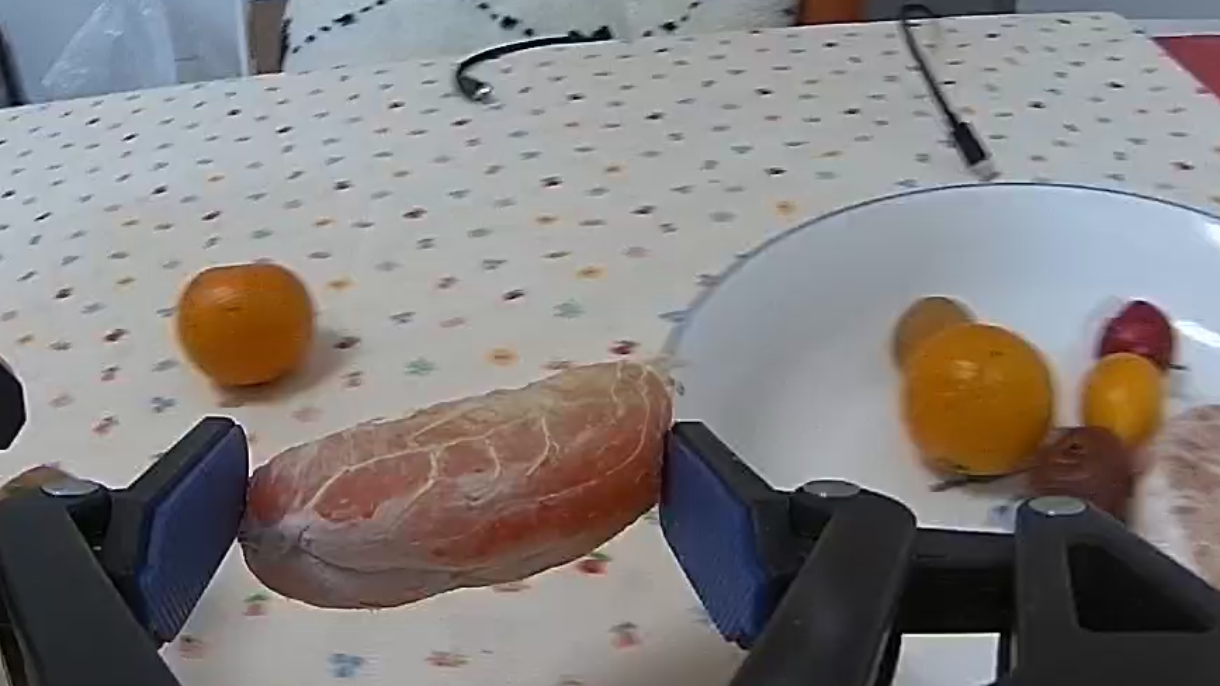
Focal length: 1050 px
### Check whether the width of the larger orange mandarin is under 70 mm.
Yes

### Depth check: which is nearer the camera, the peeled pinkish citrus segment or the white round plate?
The peeled pinkish citrus segment

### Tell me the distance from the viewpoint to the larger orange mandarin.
304 mm

